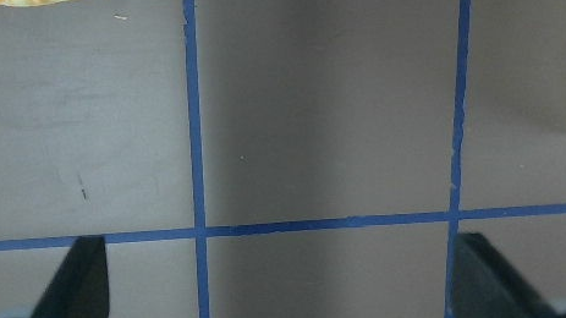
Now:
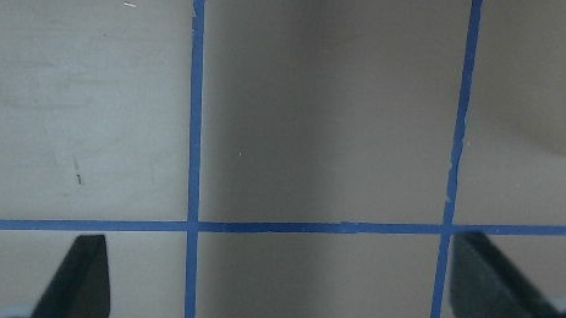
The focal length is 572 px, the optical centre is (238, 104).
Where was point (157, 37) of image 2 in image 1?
[150, 47]
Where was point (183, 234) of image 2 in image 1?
[192, 240]
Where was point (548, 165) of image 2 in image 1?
[550, 144]
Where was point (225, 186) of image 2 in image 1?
[230, 190]
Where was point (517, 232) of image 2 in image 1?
[525, 214]
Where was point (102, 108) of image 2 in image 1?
[101, 122]
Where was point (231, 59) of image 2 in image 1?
[225, 63]
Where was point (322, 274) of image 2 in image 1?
[333, 270]
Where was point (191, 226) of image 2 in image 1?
[199, 232]
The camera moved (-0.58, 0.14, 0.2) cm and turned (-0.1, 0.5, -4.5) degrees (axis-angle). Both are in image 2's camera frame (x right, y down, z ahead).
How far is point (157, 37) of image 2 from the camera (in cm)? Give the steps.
Match in image 1: (150, 47)
Lens distortion: small
Corrected for the turn = (150, 47) rotated by (0.1, -0.5, 4.5) degrees = (150, 39)
Parallax in x = 150 - 157 = -7 px, too small to triangulate
Depth by eye: about 47.1 cm
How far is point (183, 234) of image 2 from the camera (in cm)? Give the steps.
Match in image 1: (192, 240)
Lens distortion: small
Corrected for the turn = (192, 240) rotated by (0.1, -0.5, 4.5) degrees = (176, 235)
Parallax in x = 176 - 183 = -7 px, too small to triangulate
Depth by eye: about 51.2 cm
